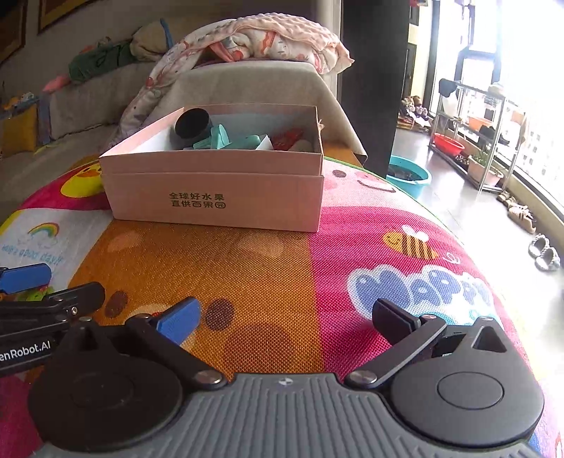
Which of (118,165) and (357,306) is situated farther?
(118,165)

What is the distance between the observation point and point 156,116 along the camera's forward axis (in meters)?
0.38

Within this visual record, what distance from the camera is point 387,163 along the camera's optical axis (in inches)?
40.17

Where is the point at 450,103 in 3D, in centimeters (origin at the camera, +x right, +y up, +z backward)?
(153.0, 124.7, -184.7)

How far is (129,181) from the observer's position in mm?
193

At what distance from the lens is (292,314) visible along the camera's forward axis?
151 millimetres

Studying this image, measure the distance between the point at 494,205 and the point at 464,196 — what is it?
26.4 cm

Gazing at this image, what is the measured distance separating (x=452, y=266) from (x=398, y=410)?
187mm

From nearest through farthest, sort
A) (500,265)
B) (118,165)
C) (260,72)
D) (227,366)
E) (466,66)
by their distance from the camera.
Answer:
(227,366) → (118,165) → (260,72) → (500,265) → (466,66)

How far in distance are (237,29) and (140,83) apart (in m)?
0.79

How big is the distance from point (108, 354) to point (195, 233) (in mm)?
159

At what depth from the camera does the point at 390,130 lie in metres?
0.92

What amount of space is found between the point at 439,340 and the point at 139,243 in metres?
0.22

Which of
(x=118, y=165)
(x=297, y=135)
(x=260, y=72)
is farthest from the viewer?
(x=260, y=72)

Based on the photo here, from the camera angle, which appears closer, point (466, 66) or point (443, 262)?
point (443, 262)

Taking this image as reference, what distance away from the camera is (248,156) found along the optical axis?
0.18 meters

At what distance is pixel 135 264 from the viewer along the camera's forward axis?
17.8 centimetres

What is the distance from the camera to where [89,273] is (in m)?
0.17

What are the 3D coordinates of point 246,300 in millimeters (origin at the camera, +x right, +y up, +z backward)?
(-24, -39, -159)

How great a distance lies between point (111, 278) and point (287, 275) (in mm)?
133

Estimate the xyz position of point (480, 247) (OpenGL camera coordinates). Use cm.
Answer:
(99.5, -5.0, -107.3)

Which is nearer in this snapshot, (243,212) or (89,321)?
(89,321)

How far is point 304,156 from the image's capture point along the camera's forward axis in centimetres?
17.5
